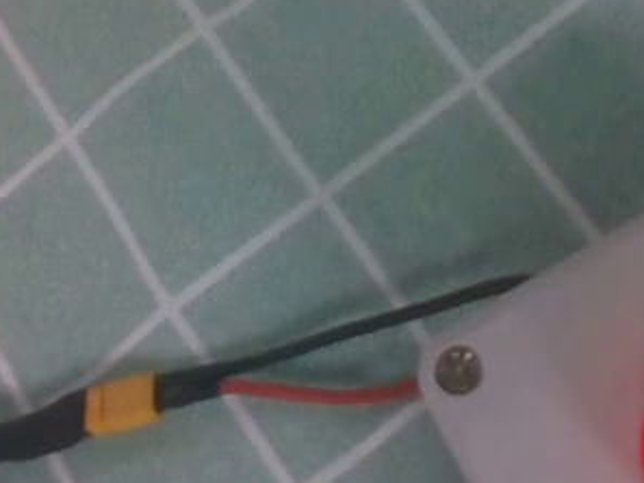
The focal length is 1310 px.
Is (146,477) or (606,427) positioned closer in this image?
(606,427)

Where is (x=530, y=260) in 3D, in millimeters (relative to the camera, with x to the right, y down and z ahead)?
(42, 4, 264)

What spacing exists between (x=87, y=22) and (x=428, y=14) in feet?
0.266

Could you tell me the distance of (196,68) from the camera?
0.294 meters

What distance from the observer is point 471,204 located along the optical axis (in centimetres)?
27.0

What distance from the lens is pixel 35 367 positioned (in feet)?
0.957

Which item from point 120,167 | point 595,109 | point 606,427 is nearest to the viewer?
point 606,427

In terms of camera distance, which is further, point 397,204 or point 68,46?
point 68,46

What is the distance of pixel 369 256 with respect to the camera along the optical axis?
27.4 cm

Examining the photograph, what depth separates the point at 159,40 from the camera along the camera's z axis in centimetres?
29.8

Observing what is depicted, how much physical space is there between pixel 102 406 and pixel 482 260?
8.5 cm

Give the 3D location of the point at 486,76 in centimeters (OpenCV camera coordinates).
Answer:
(3.5, -3.5, 27.4)

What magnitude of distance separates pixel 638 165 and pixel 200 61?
0.329 ft

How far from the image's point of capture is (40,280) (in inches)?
11.64

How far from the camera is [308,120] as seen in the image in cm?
28.4

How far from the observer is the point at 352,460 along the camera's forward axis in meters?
0.267

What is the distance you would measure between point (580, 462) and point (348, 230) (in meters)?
0.098

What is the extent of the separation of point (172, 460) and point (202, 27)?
96 mm

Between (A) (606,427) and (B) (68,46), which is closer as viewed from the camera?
(A) (606,427)

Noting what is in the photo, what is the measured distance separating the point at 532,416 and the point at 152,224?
122 millimetres

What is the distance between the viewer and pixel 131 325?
0.287 metres

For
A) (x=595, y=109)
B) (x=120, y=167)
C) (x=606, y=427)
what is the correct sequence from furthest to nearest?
(x=120, y=167)
(x=595, y=109)
(x=606, y=427)

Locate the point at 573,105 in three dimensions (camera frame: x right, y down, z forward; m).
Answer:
(0.052, -0.028, 0.267)
